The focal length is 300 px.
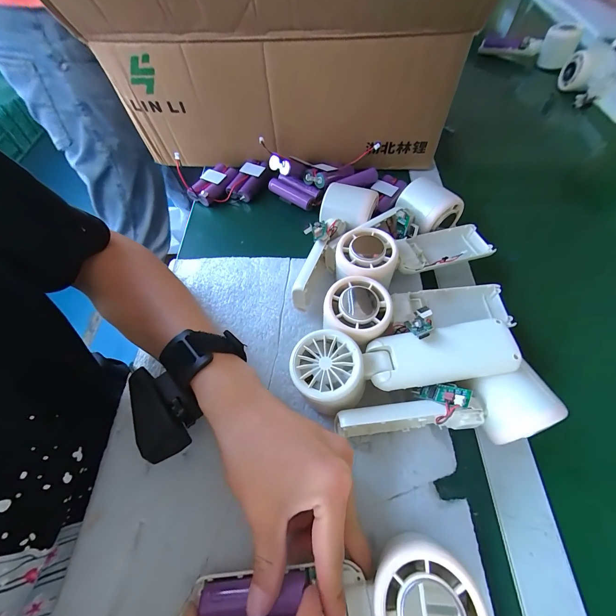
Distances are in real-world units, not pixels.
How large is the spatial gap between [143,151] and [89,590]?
2.245ft

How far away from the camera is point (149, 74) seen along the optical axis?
324mm

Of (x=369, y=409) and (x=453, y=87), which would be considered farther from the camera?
(x=453, y=87)

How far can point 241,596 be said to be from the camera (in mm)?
186

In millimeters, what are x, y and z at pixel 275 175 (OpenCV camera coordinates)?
(-43, -176, 392)

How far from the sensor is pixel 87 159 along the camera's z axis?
583 millimetres

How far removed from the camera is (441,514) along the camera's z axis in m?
0.220

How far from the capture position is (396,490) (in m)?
0.227

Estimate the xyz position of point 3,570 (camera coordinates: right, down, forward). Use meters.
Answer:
(-0.178, 0.153, 0.176)

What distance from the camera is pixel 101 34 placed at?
286mm

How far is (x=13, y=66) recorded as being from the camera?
48.5 cm

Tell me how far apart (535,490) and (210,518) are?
9.77 inches

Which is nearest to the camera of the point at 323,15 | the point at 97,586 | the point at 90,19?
the point at 97,586

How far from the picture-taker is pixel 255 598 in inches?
6.87

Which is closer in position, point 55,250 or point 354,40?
point 55,250

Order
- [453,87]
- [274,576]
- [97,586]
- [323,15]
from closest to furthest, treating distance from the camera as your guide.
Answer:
[274,576]
[97,586]
[323,15]
[453,87]

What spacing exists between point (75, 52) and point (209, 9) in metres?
0.362

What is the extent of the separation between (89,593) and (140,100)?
18.33 inches

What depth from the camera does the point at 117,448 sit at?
0.797 feet

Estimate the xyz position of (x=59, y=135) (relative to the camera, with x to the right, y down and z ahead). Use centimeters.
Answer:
(-47.2, -32.8, 55.7)

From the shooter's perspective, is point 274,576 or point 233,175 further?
point 233,175

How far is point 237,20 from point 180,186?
71.7 cm

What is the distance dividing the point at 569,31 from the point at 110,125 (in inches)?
34.75
